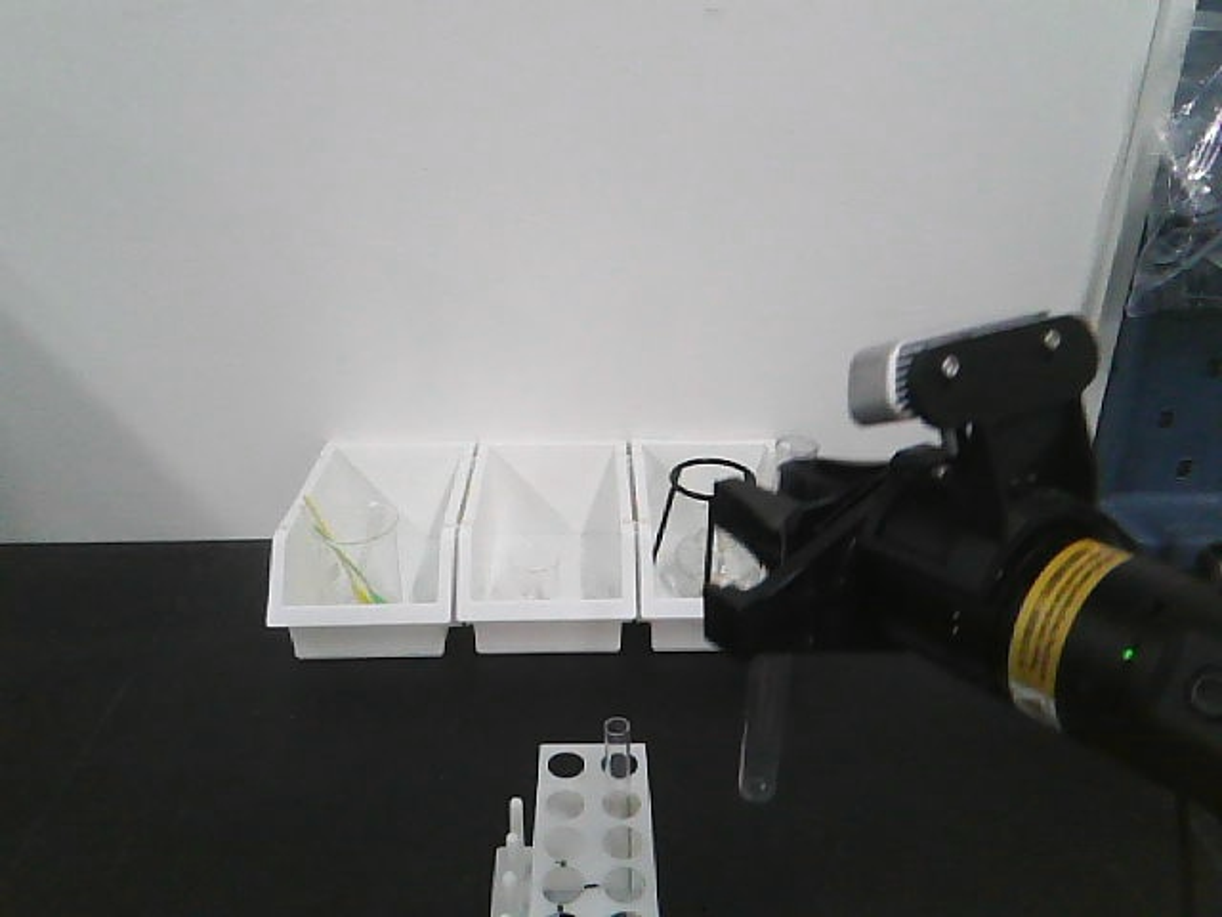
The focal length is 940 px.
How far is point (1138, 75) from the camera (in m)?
0.840
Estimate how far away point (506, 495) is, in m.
1.000
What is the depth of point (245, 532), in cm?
102.5
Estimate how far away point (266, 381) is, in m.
0.953
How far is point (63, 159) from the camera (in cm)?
85.8
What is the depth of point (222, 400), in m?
0.965
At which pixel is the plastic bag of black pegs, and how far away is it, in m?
(1177, 268), 0.828 m
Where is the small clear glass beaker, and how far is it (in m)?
(533, 583), 0.923 m
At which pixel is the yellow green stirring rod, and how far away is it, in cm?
(367, 593), 90.0 cm
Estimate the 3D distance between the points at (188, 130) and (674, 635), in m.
0.634
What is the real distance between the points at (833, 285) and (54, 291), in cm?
75.5
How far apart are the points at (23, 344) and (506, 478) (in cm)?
49.3
